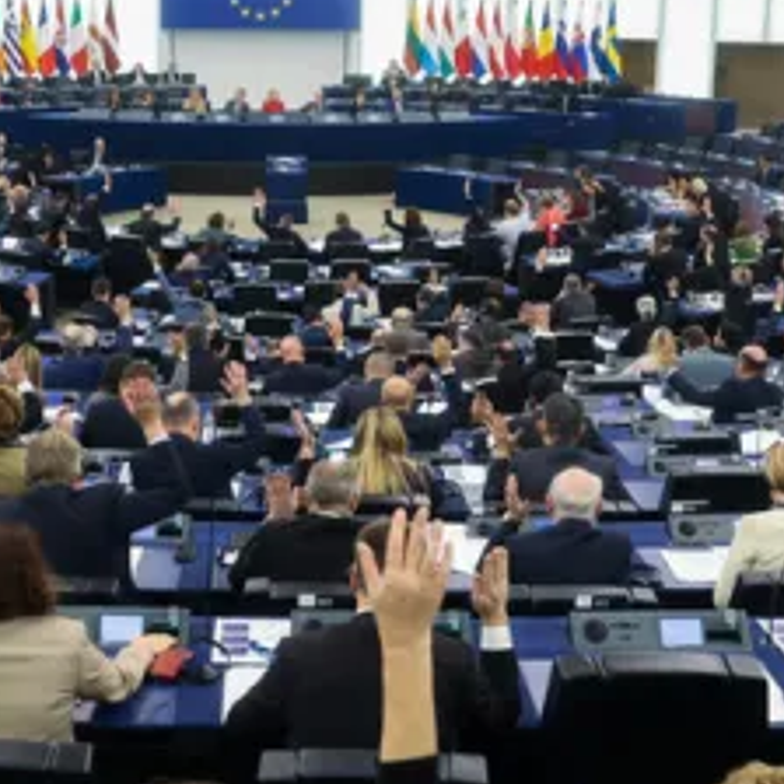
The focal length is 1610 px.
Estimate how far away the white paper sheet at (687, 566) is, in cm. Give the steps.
Opposite edges: (655, 558), (728, 556)
Physical span ≈ 28.9 cm
Span in the image = √((728 − 655)² + (558 − 556)²) = 73 px
Depth = focal length × physical span ÷ span in the image = 1610 × 28.9 ÷ 73 = 637.4 cm
